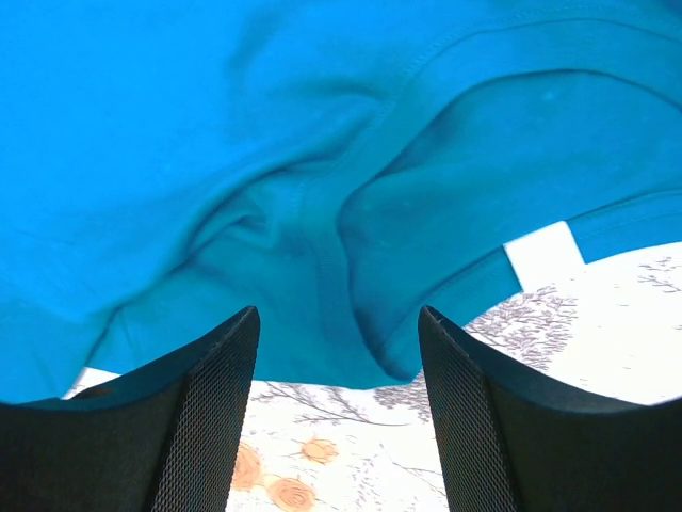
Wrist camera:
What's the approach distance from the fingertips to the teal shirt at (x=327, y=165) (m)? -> 0.063 m
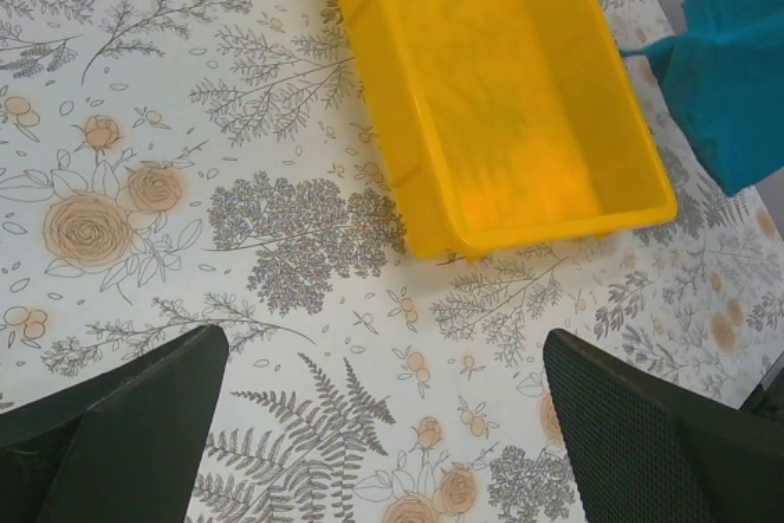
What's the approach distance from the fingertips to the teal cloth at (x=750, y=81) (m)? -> 0.319 m
